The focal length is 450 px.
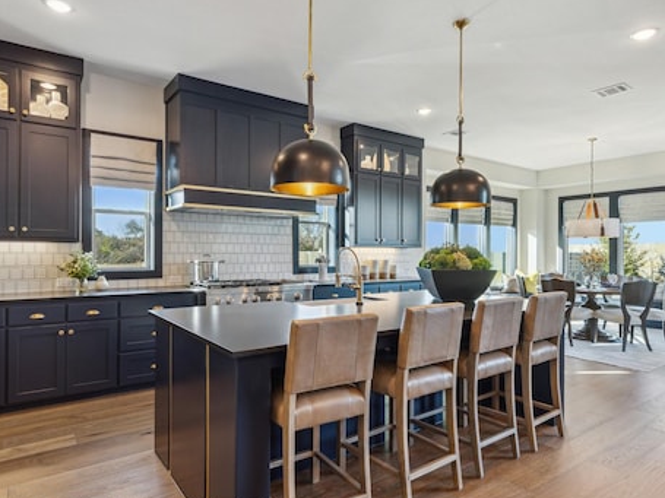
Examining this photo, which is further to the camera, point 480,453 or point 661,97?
point 661,97

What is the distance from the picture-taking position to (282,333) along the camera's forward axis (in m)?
2.04

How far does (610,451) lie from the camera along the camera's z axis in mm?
2775

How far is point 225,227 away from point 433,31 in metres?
2.89

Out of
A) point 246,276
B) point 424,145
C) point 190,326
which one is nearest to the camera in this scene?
point 190,326

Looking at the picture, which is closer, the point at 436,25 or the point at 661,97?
the point at 436,25

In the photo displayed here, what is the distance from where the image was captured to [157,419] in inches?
108

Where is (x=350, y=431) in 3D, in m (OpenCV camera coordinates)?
(0.11, 1.13, 2.78)

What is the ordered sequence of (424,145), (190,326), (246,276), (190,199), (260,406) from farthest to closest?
(424,145) → (246,276) → (190,199) → (190,326) → (260,406)

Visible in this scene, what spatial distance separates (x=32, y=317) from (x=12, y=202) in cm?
98

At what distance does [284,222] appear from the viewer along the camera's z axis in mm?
5495

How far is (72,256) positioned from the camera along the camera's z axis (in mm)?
4175

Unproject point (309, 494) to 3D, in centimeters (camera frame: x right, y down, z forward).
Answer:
(-12, 126, 229)

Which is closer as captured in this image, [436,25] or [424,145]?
[436,25]

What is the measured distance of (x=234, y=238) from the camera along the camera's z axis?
5.10 meters

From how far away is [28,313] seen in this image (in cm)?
349

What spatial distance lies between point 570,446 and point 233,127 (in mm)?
4004

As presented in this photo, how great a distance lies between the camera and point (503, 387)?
3333 mm

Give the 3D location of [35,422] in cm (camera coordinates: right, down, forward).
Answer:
(-214, 126, 327)

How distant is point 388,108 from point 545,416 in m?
3.67

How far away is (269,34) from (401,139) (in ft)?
10.4

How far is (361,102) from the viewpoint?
508 centimetres

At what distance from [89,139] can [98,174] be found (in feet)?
1.08
